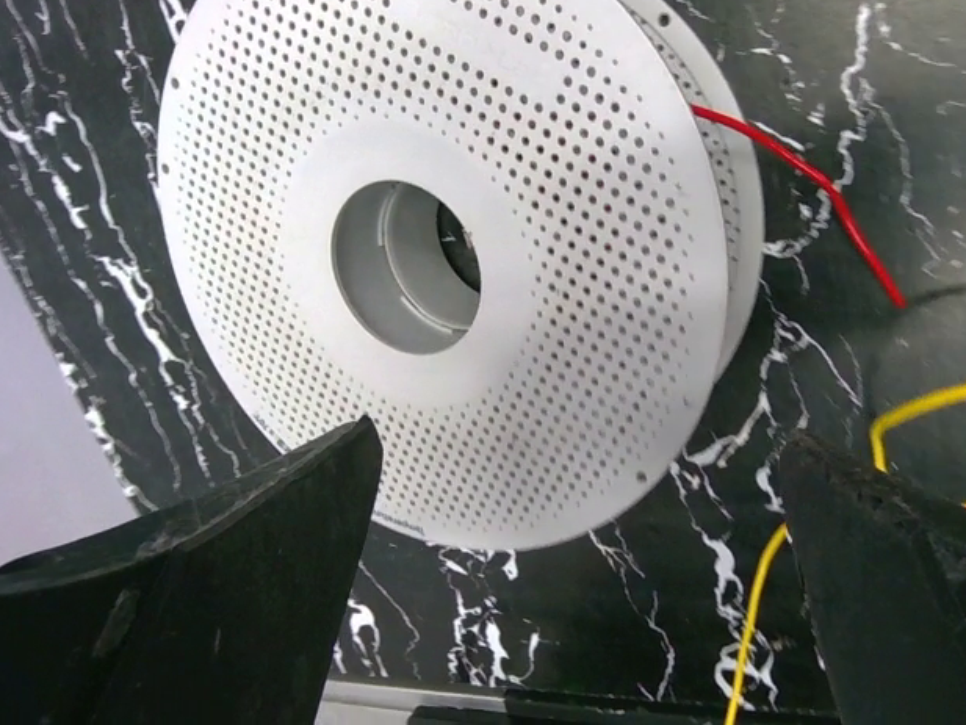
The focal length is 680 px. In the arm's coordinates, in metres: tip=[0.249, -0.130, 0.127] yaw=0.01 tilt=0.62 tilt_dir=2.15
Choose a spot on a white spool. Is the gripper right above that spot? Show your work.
White spool: pixel (451, 256)
Spot straight below the gripper: (633, 368)
Gap right in the image ≈ -0.100 m
Gap up in the image ≈ 0.009 m
Image right, in the arm's axes = (cos(yaw), sin(yaw)) = (cos(0.01), sin(0.01)) = (1.000, 0.010)
Image up, in the arm's axes = (-sin(yaw), cos(yaw)) = (-0.010, 1.000)
Move = gap right · image right + gap up · image up = -0.100 · (1.000, 0.010) + 0.009 · (-0.010, 1.000) = (-0.100, 0.008) m
Goal = tip + move = (0.249, -0.130) + (-0.100, 0.008) = (0.149, -0.122) m
Length of the move = √((-0.100)² + 0.008²) = 0.100 m
Lined up (within 0.02 m)? 0.100 ≥ 0.02, so no
